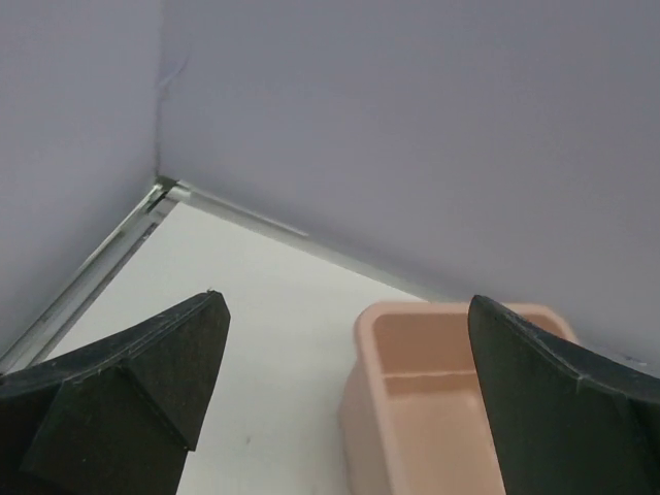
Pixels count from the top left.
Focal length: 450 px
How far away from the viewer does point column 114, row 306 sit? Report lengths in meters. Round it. 0.45 m.
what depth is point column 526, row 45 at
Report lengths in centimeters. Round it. 39 cm.
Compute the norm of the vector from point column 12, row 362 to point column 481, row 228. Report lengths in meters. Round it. 0.50 m.
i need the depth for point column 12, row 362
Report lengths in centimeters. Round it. 41 cm.
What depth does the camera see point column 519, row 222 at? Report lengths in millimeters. 516 mm.
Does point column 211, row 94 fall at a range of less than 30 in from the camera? Yes.
